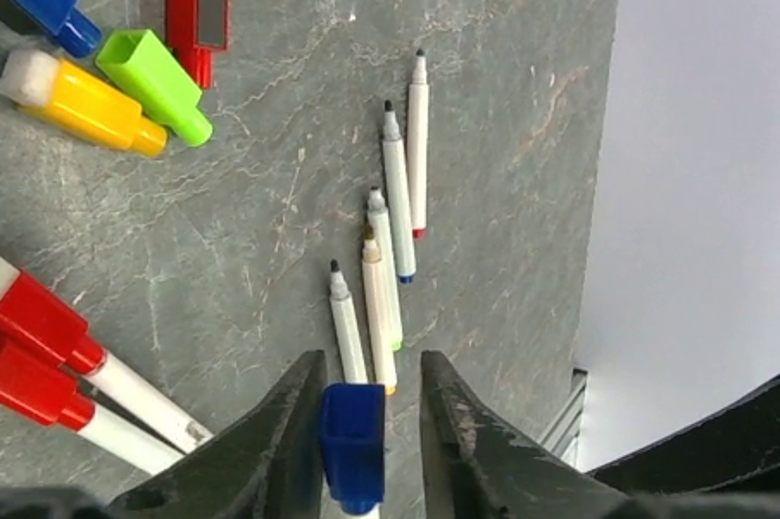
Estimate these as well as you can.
Q: What is the true length of the green cap located at x=135, y=59, not its size in pixels (mm)?
A: 35 mm
Q: How much jaw opening does the green cap located at x=135, y=59 require (mm)?
A: 14 mm
Q: How far away does the pen located at x=392, y=137 sit from the point where this was shot (mm)?
A: 289 mm
Q: How much distance lies between the pen located at x=392, y=137 and the blue cap located at x=354, y=409, point to point (mm)?
A: 178 mm
